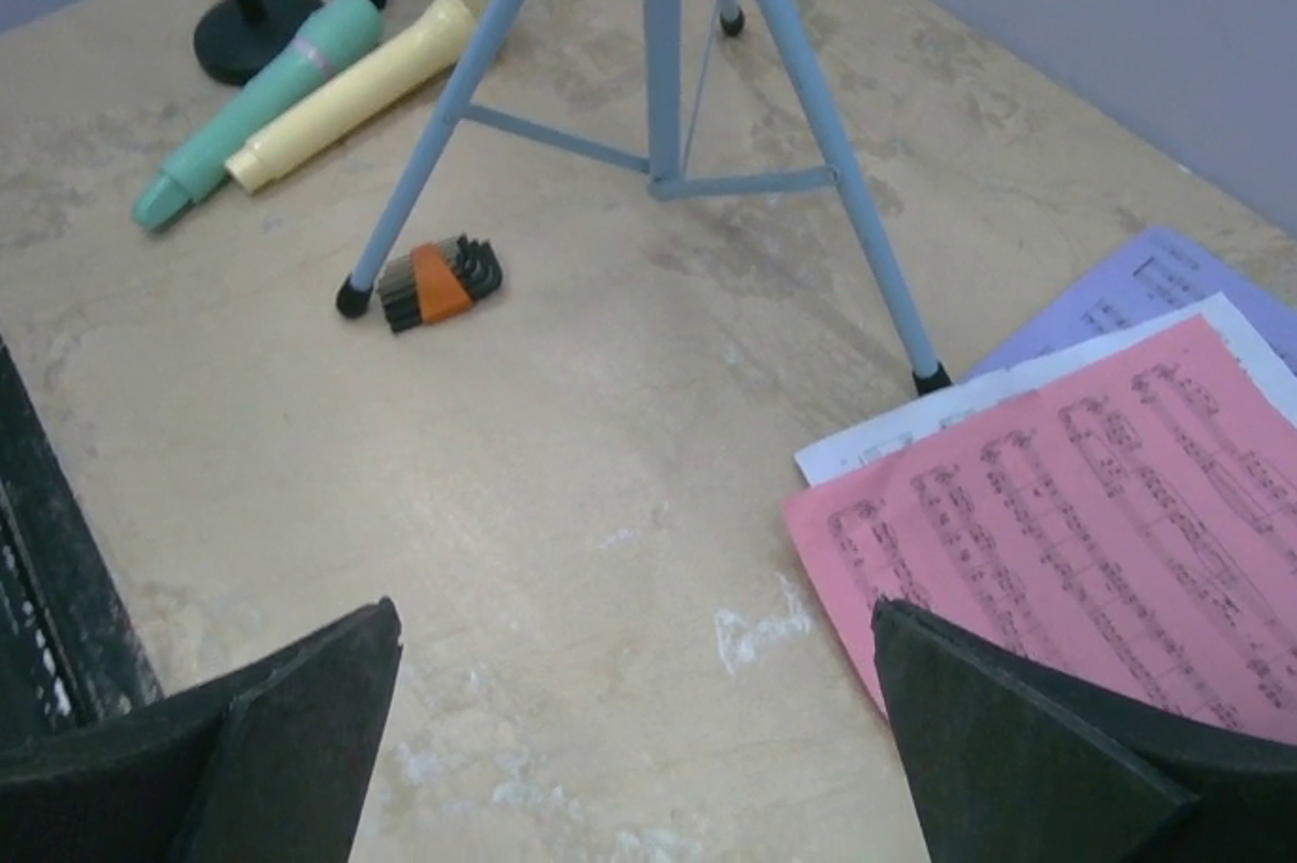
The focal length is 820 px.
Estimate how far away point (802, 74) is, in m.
0.367
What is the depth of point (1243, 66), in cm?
50.0
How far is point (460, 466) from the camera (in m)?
0.467
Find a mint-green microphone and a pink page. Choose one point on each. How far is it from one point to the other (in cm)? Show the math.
Mint-green microphone: pixel (342, 32), depth ≈ 60.1 cm
Pink page: pixel (1124, 524), depth ≈ 43.4 cm
Gap in the image plane ≈ 59.1 cm
Depth gap = 60.1 − 43.4 = 16.7 cm
Distance = √(gap in the image plane² + depth gap²) = √(59.1² + 16.7²) = 61.4 cm
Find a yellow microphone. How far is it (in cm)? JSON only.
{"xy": [425, 48], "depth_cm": 59.5}
